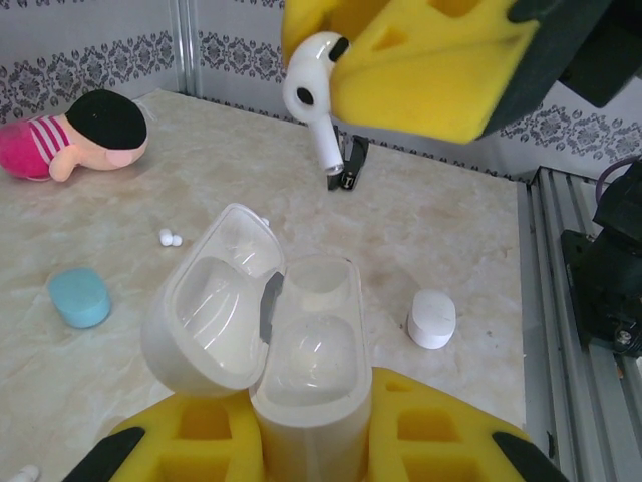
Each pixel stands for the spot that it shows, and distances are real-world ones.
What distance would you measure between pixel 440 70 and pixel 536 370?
36.7 centimetres

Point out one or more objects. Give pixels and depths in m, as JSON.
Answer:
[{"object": "open charging case", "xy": [301, 351], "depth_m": 0.076}, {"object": "earbud", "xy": [313, 96], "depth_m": 0.086}, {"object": "plush doll", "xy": [75, 136], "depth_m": 0.491}]

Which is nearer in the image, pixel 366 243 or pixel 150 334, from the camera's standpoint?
pixel 150 334

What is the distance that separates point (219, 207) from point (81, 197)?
0.558 ft

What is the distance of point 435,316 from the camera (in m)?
0.356

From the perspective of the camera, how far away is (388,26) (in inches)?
3.08

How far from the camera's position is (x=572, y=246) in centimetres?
50.0

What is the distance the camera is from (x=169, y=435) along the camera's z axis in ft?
0.201

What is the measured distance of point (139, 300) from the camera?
14.57 inches

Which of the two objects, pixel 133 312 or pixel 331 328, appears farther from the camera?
pixel 133 312

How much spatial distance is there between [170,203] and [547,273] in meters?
0.474

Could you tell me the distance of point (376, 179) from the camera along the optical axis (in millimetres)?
600

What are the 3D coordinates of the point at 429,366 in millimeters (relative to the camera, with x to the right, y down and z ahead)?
(102, 107, 346)

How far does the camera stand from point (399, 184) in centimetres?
59.6

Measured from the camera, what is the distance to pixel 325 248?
0.459 meters

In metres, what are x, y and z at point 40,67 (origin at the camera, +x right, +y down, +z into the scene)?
(-0.400, -0.258, 0.570)

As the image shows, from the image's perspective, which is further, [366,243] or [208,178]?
[208,178]
